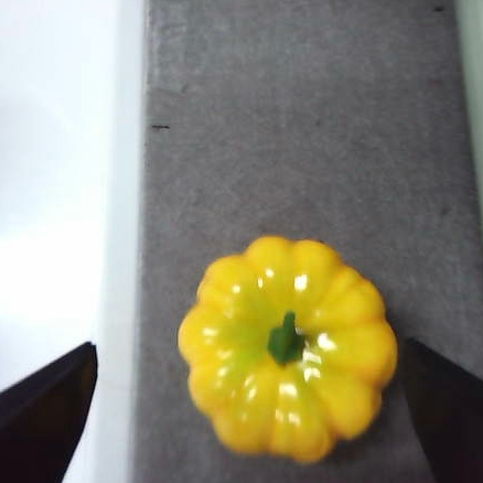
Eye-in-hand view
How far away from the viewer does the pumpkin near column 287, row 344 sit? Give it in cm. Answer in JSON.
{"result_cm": 16.5}
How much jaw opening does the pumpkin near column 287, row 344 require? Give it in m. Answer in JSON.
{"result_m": 0.076}
